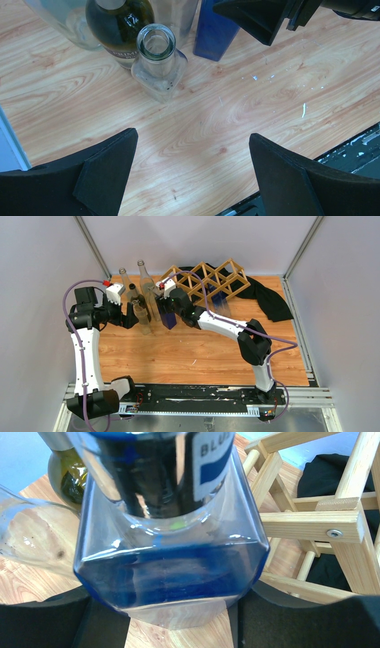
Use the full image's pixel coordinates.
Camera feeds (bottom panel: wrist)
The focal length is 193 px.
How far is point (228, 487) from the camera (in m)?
0.07
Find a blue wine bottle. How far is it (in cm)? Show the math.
Pixel: (170, 544)
Endpoints: (78, 532), (261, 522)
Apparent size = √((261 − 78)² + (532 − 522)²) = 183 px
True size ≈ 6.3 cm
Depth = focal length × true size / apparent size = 193 × 6.3 / 183 = 6.6 cm
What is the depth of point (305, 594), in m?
0.19
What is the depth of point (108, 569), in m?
0.06
